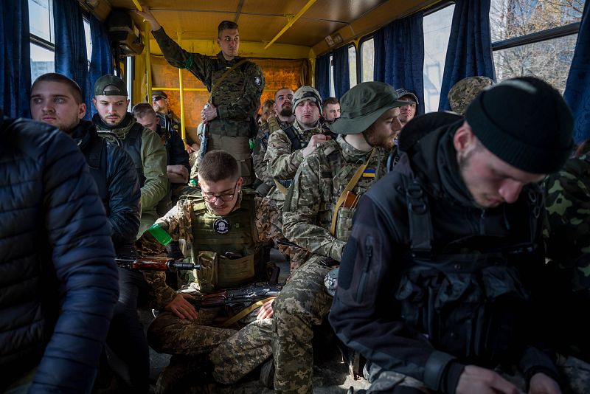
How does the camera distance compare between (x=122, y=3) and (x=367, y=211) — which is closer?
(x=367, y=211)

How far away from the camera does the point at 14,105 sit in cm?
292

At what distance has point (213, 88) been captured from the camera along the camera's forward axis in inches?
190

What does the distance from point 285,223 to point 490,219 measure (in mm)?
1433

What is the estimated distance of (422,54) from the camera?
538 cm

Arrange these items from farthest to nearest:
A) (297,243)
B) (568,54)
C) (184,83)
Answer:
(184,83) > (568,54) > (297,243)

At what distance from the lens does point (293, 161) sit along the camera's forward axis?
139 inches

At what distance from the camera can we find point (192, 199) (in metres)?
2.63

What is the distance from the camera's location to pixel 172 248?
276 cm

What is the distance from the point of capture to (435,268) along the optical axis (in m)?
1.25

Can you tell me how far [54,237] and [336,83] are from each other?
23.2 feet

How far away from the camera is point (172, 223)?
2.51 metres

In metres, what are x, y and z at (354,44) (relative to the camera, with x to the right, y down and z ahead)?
(0.99, -2.53, 7.00)

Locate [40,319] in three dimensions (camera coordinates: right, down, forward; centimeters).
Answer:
(-68, 33, 113)

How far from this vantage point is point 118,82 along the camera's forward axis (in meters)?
3.46

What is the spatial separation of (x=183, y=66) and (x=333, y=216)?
3.21 meters

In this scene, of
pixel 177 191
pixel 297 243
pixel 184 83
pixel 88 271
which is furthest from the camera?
pixel 184 83

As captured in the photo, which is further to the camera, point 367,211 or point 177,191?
point 177,191

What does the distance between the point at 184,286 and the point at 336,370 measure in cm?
109

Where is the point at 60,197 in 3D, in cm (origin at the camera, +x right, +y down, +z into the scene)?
(-62, 0, 112)

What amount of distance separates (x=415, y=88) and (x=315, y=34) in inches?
107

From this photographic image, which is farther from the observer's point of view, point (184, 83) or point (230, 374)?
point (184, 83)

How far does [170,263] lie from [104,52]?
4055 millimetres
